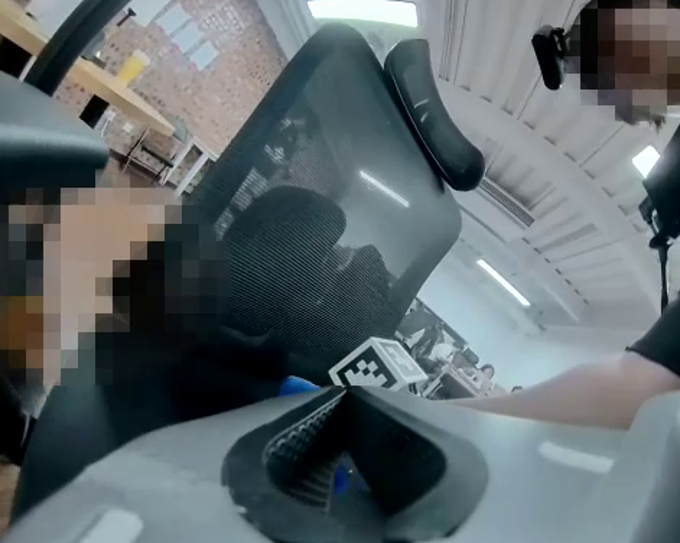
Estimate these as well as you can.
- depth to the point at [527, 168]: 1.79 m
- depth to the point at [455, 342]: 3.65 m
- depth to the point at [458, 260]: 3.76 m
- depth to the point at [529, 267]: 2.58 m
